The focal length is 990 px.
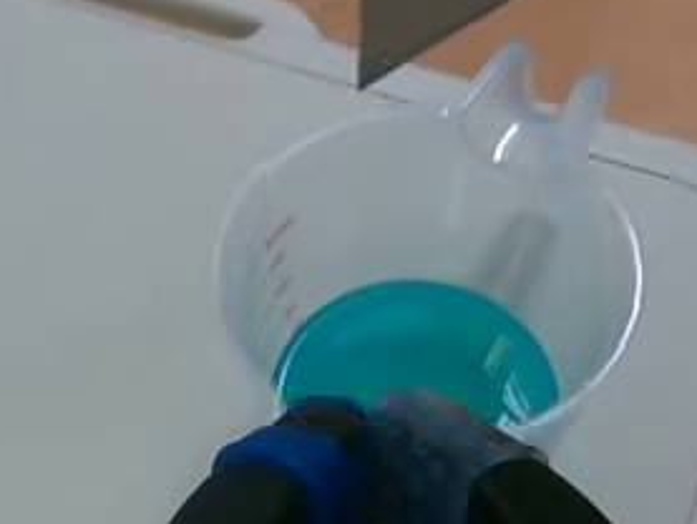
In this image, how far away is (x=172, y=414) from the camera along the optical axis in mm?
301

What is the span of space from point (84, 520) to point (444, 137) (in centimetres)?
14.8

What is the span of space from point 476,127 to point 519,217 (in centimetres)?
2.7

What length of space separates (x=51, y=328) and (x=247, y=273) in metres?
0.100

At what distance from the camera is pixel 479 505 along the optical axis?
3.73 inches

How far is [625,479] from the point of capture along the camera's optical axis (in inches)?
11.21

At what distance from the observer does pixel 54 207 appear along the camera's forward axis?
13.83 inches

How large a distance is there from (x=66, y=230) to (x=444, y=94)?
0.481 ft

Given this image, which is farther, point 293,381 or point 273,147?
point 273,147

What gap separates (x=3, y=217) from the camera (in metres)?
0.349

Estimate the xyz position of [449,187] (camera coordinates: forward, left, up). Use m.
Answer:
(0.276, -0.027, 0.019)

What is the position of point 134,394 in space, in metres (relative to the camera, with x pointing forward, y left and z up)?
(0.305, 0.067, -0.041)

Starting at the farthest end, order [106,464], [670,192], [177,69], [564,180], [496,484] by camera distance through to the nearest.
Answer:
[177,69]
[670,192]
[106,464]
[564,180]
[496,484]

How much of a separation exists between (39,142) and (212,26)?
90 mm

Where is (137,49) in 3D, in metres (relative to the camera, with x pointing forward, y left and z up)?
(0.400, 0.084, 0.083)

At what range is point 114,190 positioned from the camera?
0.355 meters

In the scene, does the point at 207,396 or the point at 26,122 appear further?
the point at 26,122

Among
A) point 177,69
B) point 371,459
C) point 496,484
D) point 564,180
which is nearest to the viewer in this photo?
point 496,484

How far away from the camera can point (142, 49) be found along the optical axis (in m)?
0.400

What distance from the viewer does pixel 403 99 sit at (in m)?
0.381

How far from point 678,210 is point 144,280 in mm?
179

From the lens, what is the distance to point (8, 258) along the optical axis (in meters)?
0.338

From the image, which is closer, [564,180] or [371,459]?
[371,459]
